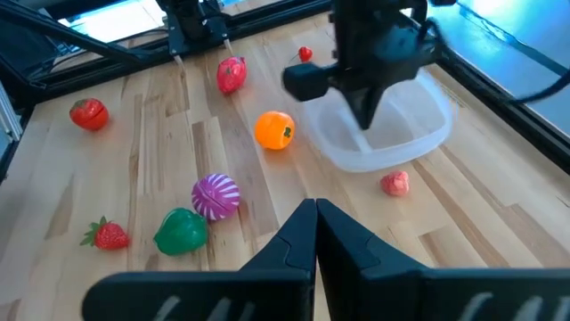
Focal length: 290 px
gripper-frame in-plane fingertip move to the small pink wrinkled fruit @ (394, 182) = right 10.4 cm, then down 7.9 cm
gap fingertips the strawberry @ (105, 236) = 32.9 cm
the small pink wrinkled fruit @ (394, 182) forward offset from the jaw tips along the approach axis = 20.2 cm
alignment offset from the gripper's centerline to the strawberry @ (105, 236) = left 22.9 cm, then down 14.3 cm
